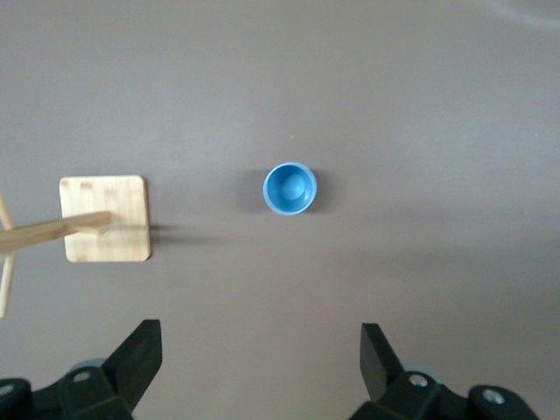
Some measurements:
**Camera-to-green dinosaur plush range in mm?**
I can't find the green dinosaur plush in this picture.

**Find the cup and give the pixel.**
(290, 188)

